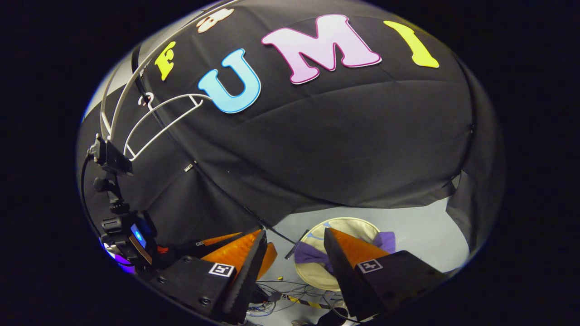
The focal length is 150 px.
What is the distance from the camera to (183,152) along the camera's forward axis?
78.6cm

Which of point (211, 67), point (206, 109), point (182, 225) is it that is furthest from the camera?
point (182, 225)

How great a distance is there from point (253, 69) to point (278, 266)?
131.2cm

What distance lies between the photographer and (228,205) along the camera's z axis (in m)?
1.026

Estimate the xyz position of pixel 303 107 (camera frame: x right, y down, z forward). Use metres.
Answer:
(0.044, -0.243, 0.477)

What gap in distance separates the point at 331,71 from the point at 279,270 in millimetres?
1297

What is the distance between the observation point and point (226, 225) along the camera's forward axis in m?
1.063

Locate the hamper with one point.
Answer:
(317, 271)

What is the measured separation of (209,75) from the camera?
0.429m

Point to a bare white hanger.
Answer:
[158, 120]

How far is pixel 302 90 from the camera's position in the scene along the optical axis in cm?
43.1

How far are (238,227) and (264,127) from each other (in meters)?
1.017

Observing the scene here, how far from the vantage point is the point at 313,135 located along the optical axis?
21.79 inches

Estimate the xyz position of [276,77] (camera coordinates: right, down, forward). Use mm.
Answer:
(-51, -352, 413)

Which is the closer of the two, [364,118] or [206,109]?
[364,118]

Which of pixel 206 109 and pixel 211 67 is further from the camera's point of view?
pixel 206 109

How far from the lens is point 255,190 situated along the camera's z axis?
1053 millimetres

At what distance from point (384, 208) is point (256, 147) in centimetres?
90.8

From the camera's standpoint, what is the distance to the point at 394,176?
588 millimetres
